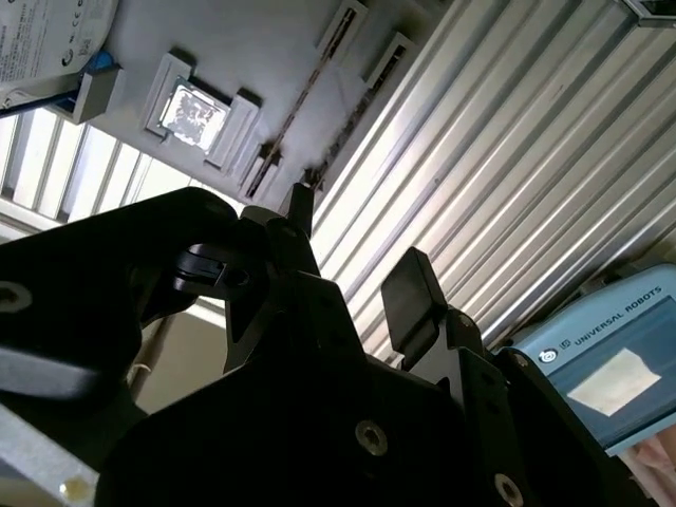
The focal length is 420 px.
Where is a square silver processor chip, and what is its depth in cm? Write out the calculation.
Location: (193, 116)
Endpoints: (168, 102), (220, 130)
Size in pixels = sqrt((220 - 168)^2 + (130 - 102)^2) = 59 px
True size ≈ 3.6 cm
Depth = focal length * true size / size in pixels = 420 * 3.6 / 59 = 25.6 cm
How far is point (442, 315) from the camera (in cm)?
12.6
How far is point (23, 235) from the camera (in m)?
0.333
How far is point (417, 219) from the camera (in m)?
0.338
